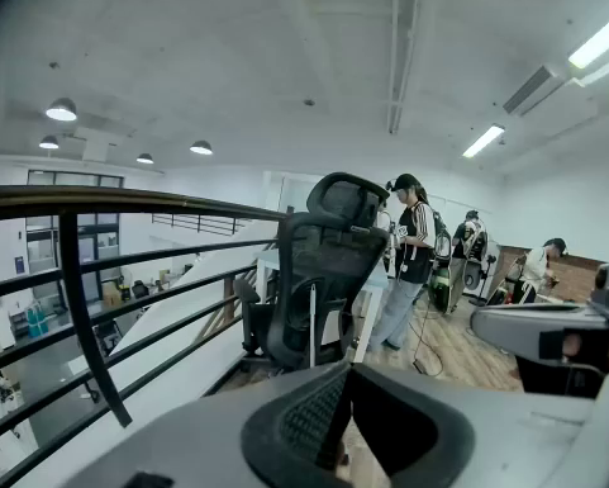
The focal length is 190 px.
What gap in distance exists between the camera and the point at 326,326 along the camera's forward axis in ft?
2.487

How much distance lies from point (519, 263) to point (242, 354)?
8.938 feet

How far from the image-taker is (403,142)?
367.8 centimetres

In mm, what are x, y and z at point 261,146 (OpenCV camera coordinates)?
(-1027, -2221, 4281)

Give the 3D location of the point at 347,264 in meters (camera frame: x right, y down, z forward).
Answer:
(0.184, 0.086, 0.806)

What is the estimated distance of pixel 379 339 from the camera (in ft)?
4.604

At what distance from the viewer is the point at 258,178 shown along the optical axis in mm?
4686

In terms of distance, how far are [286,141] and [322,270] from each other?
416.2 centimetres

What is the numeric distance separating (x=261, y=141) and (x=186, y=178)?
247.2cm

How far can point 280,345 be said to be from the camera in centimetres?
73.5

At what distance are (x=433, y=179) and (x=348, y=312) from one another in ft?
13.549

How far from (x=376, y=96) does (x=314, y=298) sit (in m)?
3.592

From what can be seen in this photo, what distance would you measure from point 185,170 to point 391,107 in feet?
17.261

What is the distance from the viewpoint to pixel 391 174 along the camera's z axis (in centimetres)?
382.2

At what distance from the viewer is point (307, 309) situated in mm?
794

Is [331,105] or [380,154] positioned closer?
[331,105]

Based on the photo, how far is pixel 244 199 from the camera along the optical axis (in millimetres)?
4829

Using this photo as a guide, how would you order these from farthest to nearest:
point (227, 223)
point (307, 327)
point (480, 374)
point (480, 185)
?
point (227, 223), point (480, 185), point (480, 374), point (307, 327)

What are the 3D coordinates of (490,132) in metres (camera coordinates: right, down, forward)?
(2.598, -1.797, 1.836)

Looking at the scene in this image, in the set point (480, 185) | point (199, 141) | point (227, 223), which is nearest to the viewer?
point (480, 185)

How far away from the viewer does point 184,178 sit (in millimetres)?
5091

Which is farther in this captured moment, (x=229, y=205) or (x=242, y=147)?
(x=242, y=147)
